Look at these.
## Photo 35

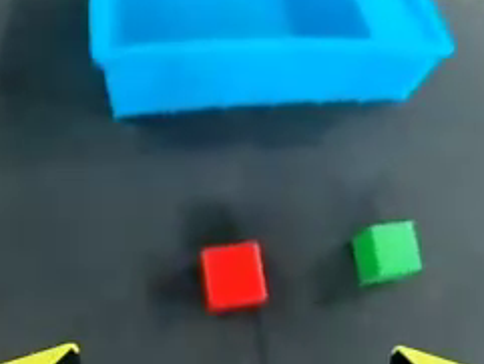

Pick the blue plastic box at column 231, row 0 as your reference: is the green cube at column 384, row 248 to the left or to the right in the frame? right
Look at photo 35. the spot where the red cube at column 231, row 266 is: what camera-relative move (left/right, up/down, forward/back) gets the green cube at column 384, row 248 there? left by 8.8 centimeters; down by 0.6 centimeters; back by 1.5 centimeters
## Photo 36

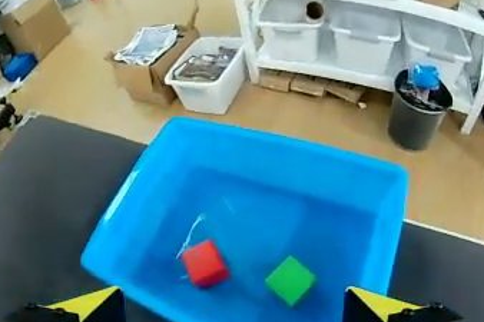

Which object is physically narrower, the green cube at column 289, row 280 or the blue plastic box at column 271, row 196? the green cube
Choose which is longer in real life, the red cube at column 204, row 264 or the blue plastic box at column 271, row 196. the blue plastic box
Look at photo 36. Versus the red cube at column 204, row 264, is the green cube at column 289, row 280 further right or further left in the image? right
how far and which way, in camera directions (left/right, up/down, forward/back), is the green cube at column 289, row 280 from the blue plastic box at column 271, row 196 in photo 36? right by 1.0 centimeters; down by 6.5 centimeters; back by 7.0 centimeters
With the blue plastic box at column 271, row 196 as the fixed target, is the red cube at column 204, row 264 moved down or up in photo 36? up
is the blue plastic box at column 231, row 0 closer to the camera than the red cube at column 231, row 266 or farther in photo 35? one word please farther
